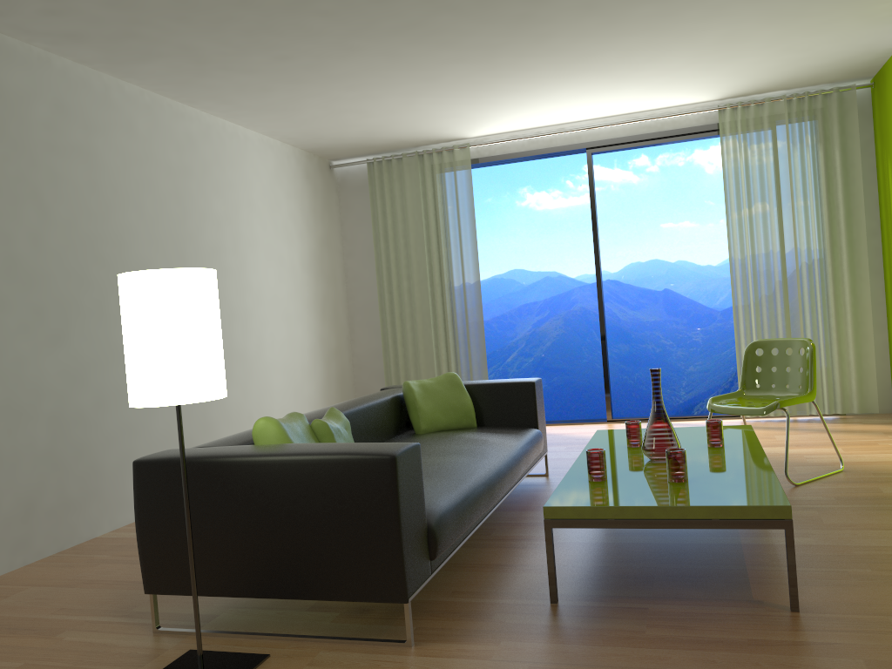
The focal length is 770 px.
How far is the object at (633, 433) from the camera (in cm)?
374.5
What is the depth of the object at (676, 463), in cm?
295.2
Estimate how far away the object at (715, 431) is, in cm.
358.0
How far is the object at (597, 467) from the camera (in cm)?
308.1
